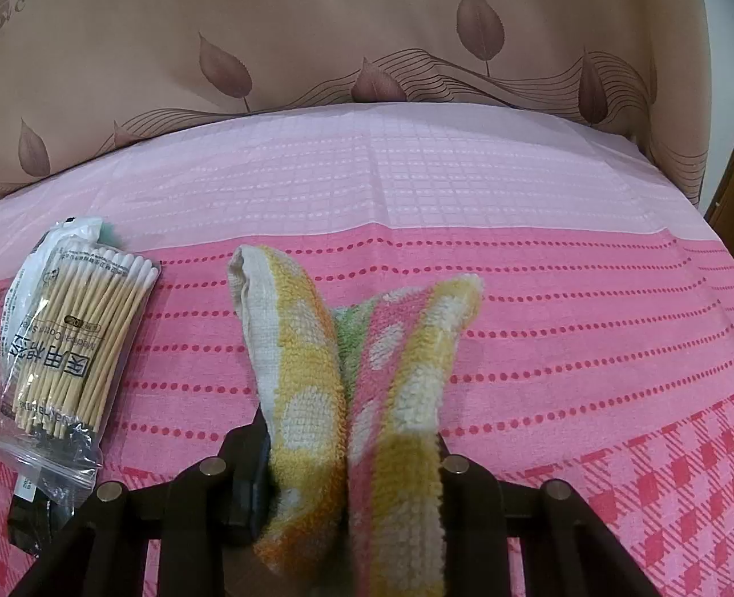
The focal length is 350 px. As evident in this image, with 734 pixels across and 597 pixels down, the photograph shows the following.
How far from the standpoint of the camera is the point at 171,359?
0.138m

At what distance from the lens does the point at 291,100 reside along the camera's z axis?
315mm

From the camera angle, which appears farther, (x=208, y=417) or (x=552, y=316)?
(x=552, y=316)

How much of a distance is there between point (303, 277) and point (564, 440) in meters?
0.113

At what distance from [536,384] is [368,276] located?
0.299 ft

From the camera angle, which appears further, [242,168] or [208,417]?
[242,168]

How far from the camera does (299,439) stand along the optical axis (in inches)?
3.10

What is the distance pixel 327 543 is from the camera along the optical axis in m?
0.070

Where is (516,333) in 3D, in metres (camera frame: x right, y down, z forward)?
(0.066, 0.015, 0.146)

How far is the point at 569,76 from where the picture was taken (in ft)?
0.973

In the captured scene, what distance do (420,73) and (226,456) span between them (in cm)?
36.2

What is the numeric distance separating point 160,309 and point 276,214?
0.089 meters

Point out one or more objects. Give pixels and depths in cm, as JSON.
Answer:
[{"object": "folded towel", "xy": [379, 380], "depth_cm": 8.5}, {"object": "swabs", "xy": [77, 334], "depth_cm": 11.6}, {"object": "cloth", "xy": [562, 323], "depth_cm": 14.9}]

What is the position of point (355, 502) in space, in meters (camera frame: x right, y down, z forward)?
(-0.002, 0.046, 0.069)

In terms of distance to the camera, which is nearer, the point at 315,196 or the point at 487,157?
the point at 315,196

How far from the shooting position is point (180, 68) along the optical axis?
263mm

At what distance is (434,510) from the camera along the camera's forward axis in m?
0.060

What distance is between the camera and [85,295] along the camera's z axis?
0.127 m
